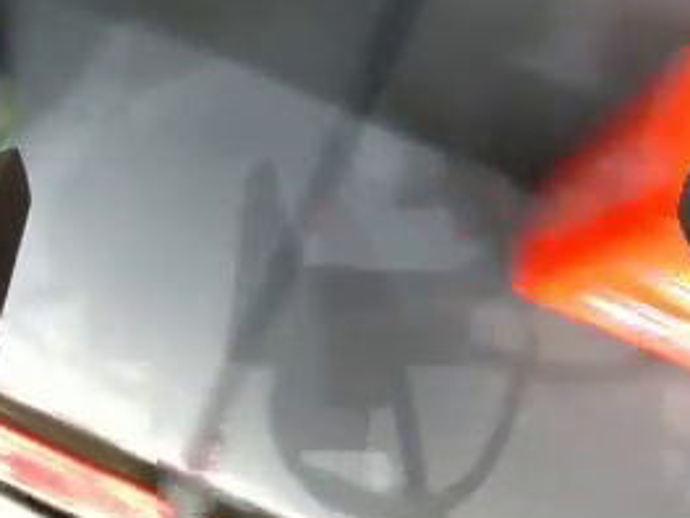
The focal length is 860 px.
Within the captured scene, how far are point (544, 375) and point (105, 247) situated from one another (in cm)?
14.9

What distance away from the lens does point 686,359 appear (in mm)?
286

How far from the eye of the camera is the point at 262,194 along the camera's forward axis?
287mm

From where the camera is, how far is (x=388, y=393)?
27.7 centimetres

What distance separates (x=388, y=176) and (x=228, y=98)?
6.2 cm

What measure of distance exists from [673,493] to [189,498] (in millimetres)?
152

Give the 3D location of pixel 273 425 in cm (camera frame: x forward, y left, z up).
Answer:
(26.9, 2.3, -5.1)

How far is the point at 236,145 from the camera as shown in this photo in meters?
0.290

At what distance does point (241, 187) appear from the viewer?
287 millimetres

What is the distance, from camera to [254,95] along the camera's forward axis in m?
0.296

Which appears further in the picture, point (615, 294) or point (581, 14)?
point (581, 14)

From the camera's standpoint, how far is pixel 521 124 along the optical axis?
11.95 inches

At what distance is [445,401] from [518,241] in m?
0.060

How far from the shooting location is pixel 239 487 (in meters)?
0.264

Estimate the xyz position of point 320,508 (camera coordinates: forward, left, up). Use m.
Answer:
(0.265, 0.008, -0.076)

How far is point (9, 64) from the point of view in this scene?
0.286 meters

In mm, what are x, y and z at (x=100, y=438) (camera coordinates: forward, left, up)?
(261, 75, -55)

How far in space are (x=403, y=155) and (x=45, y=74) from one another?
12.7cm

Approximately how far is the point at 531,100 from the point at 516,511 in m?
0.139
